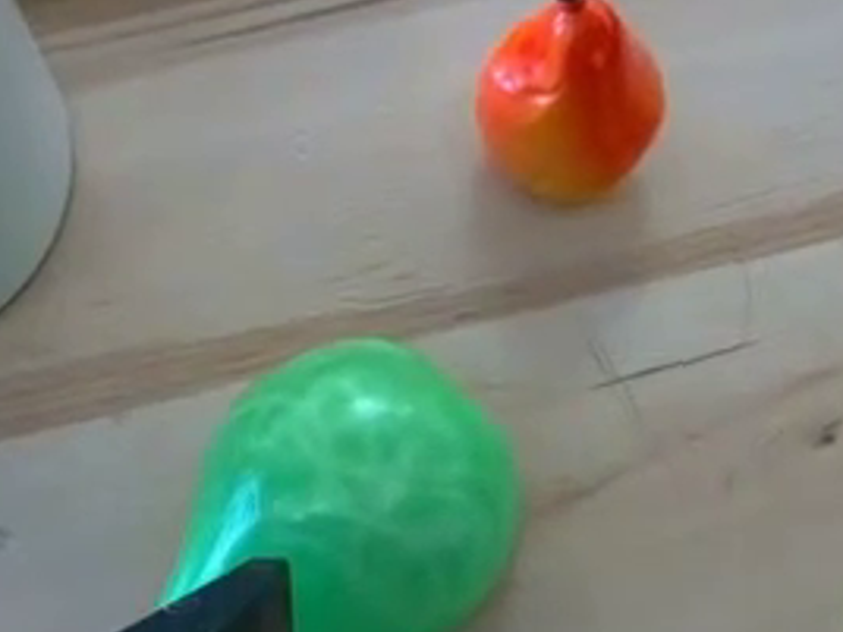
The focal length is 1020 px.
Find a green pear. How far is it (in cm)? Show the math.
Pixel: (347, 510)
Edge pixels: (217, 431), (483, 604)
Span in the image = sqrt((483 - 217)**2 + (604 - 431)**2) = 317 px
Real span ~ 4.8 cm
Distance from the camera = focal length * real span / span in the image = 1020 * 4.8 / 317 = 15.4 cm
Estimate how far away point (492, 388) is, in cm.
17.1
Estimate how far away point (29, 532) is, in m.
0.159
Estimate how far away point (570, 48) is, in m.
0.155
